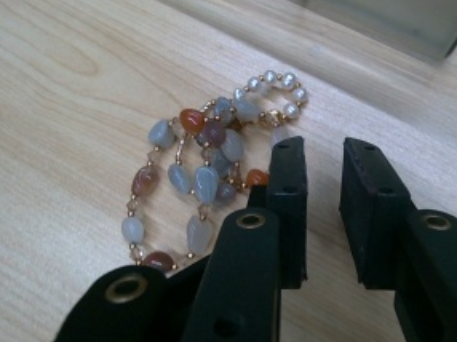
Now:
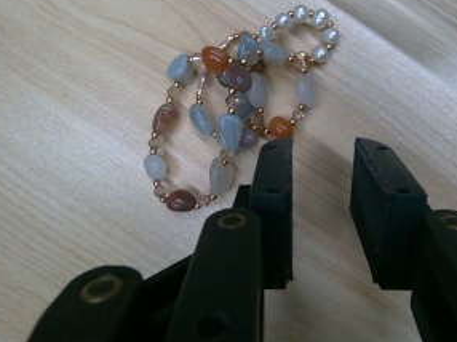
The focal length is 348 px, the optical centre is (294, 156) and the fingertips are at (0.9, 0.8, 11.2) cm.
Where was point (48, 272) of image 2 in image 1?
out of view
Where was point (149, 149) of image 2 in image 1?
[127, 211]
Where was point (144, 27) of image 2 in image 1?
[130, 103]
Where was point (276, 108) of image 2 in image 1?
[253, 163]
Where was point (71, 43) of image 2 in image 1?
[61, 122]
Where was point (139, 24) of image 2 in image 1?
[126, 101]
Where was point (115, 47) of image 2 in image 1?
[102, 121]
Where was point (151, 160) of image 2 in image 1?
[128, 222]
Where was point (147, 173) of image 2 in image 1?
[124, 236]
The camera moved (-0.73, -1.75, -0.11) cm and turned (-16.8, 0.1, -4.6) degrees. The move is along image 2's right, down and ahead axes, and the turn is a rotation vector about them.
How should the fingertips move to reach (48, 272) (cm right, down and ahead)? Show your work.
In image 1: out of view, so can't triangulate
Depth by eye ≈ 12.0 cm
Right of the camera ≈ -8.6 cm
Down from the camera ≈ 4.1 cm
Offset = (right, down, depth) - fingertips = (-8.6, 4.1, 12.0) - (0.9, 0.8, 11.2) = (-9.5, 3.3, 0.8) cm
Between the fingers? no
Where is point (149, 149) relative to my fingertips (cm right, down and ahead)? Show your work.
In image 1: (127, 211)
Lens distortion: small
With the camera's turn undone = (127, 211) rotated by (16.8, -0.1, 4.6) degrees = (126, 95)
Disparity in y = 95 - 149 = -54 px
Pixels from centre = 95 - 156 = -61 px
Depth = (focal length * move down - pixels from centre * move ahead) / disparity = (348 * (-1.75) - (-61) * (-0.11)) / (-54) = (-609 - 6.71) / (-54) = -615.71 / (-54) = 11.4 cm
Right of the camera = (x - centre x) * depth / focal length = (149 - 294) * 11.4 / 348 = -4.8 cm
Down from the camera = (y - centre y) * depth / focal length = (149 - 156) * 11.4 / 348 = -0.2 cm
Offset = (right, down, depth) - fingertips = (-4.8, -0.2, 11.4) - (0.9, 0.8, 11.2) = (-5.7, -1.0, 0.2) cm
Between the fingers? no
